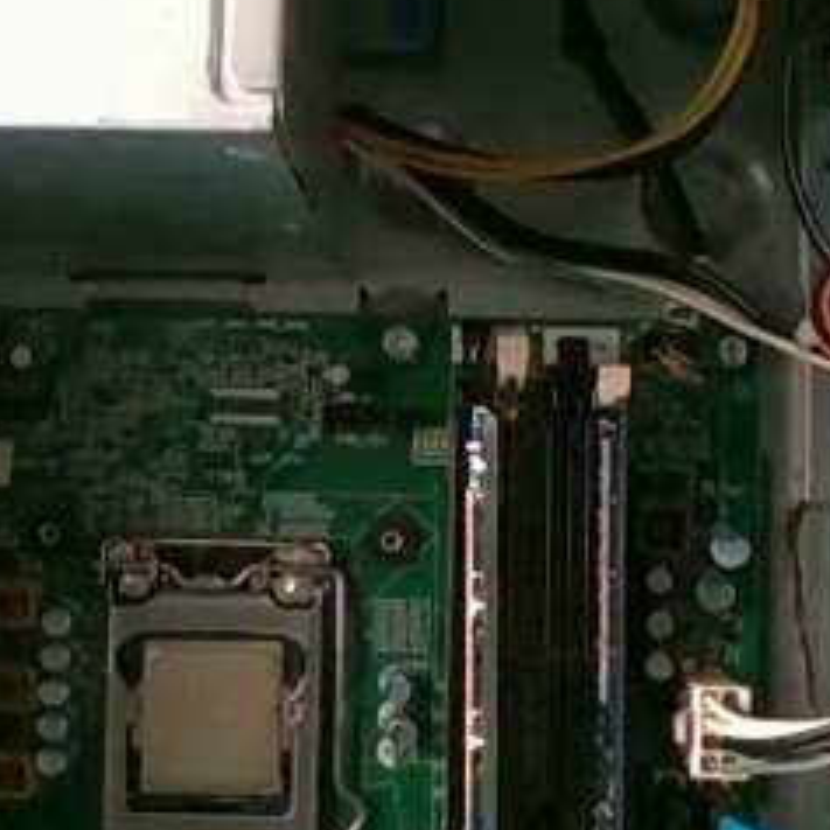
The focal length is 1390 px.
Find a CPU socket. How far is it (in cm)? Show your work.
Location: (215, 705)
Edges: (106, 709), (327, 709)
Apparent span = 327 - 106 = 221 px
Real span ~ 4.7 cm
Distance from the camera = focal length * real span / apparent span = 1390 * 4.7 / 221 = 29.6 cm
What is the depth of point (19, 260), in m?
0.296
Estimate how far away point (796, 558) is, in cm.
30.6
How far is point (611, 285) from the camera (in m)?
0.305
